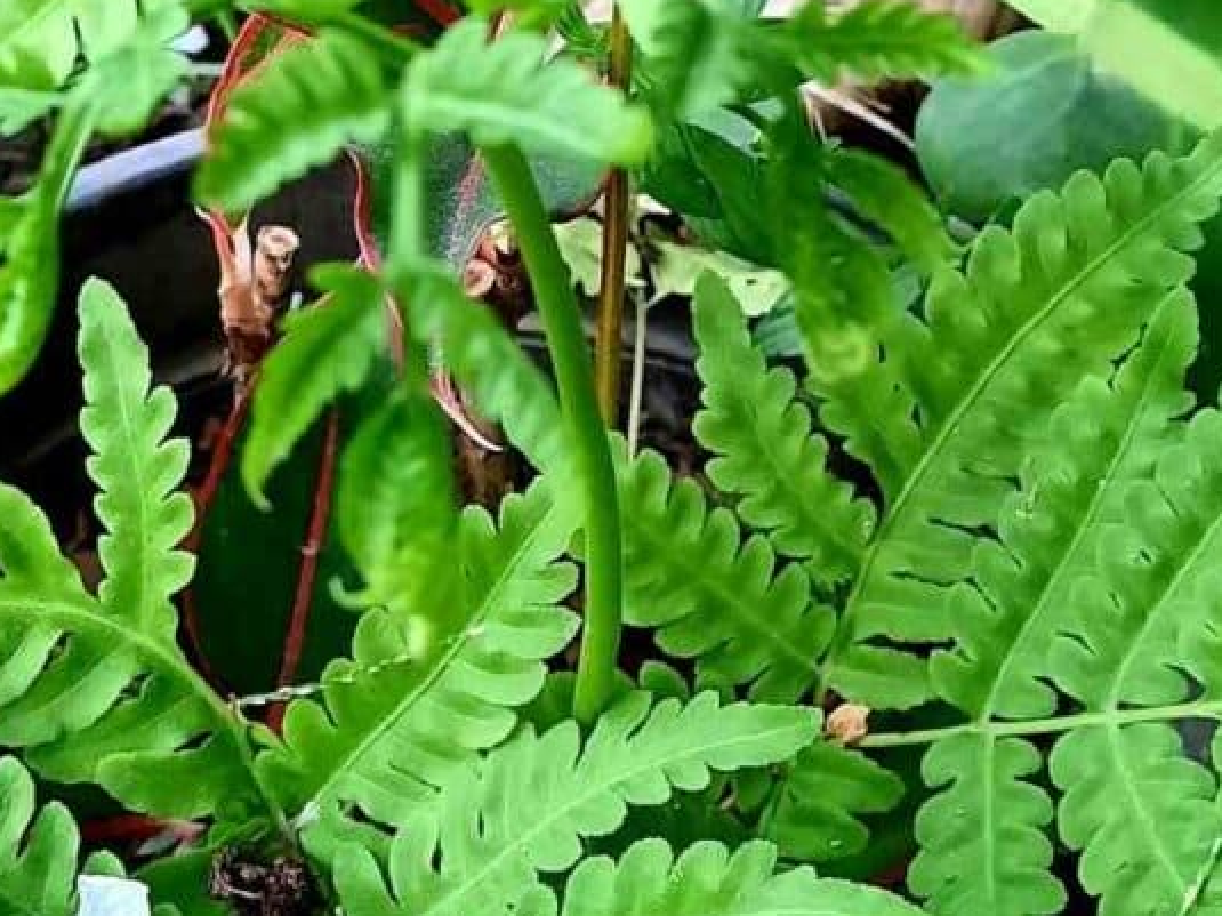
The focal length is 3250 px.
distance camera the spot at pixel x=515, y=798
Answer:
Around 25.4 inches
Estimate how far from the lens the spot at pixel x=880, y=681 is.
Answer:
Around 27.4 inches
Straight-line distance, the green plant stalk seen at x=576, y=426 to the spot at pixel x=595, y=750?
Answer:
Around 3.2 inches
